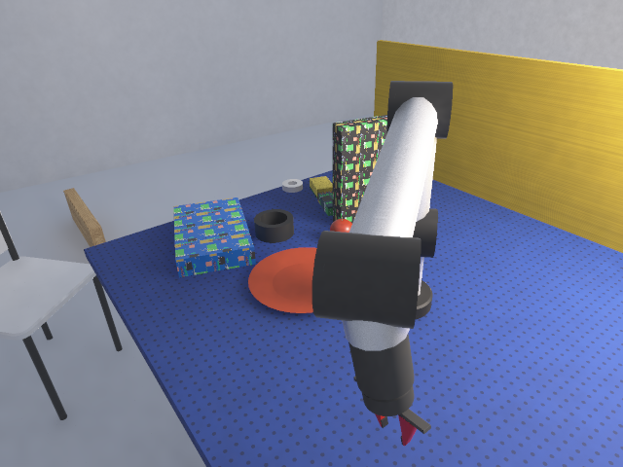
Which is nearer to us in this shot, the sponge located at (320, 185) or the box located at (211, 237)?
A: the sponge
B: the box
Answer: B
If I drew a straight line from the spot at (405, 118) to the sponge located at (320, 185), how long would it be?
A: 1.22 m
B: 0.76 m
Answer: B
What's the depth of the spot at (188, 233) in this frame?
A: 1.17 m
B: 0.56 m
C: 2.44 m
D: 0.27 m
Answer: A
